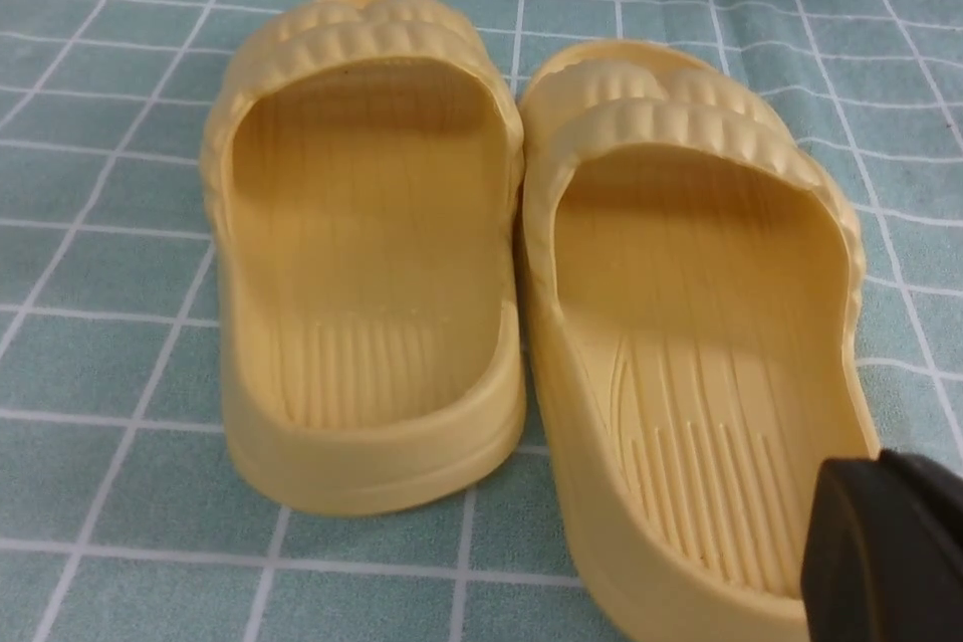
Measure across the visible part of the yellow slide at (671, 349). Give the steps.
Real size ≈ 9.3 cm
Edge pixels: (532, 361), (855, 335)
Apparent size = sqrt((855 - 532)^2 + (361 - 335)^2) = 324 px
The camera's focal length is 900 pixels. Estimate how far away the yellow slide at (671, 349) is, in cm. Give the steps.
Distance = focal length * real size / apparent size = 900 * 9.3 / 324 = 25.8 cm
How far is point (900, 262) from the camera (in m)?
0.324
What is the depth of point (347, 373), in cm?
25.4
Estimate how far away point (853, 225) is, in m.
0.261
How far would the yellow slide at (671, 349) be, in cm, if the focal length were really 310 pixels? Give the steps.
Distance = focal length * real size / apparent size = 310 * 9.3 / 324 = 8.9 cm
